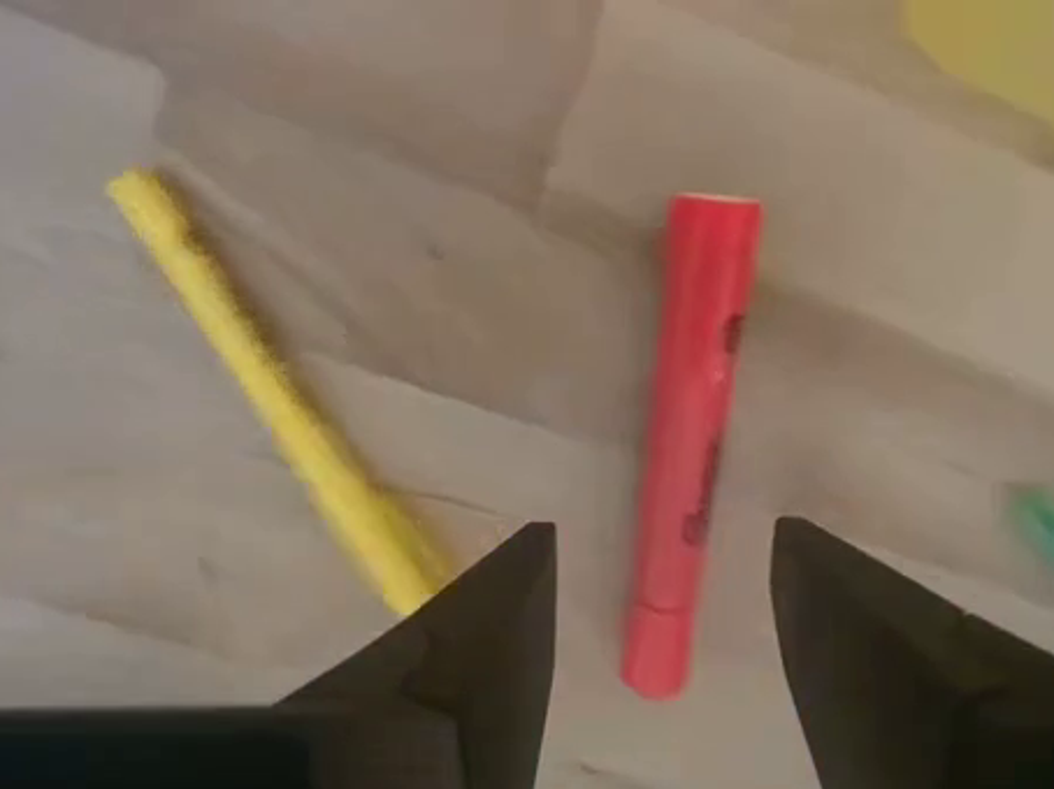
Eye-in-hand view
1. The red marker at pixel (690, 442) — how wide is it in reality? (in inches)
~0.6 in.
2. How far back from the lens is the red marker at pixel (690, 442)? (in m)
~0.161 m.
